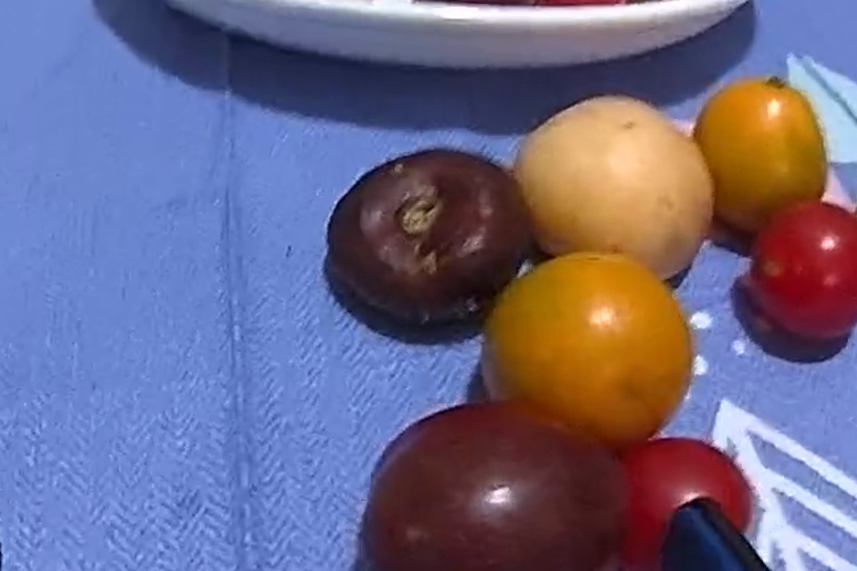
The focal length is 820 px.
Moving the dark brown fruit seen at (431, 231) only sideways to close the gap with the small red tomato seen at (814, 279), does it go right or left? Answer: right
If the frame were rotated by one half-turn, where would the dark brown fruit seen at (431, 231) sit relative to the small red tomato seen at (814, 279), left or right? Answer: right
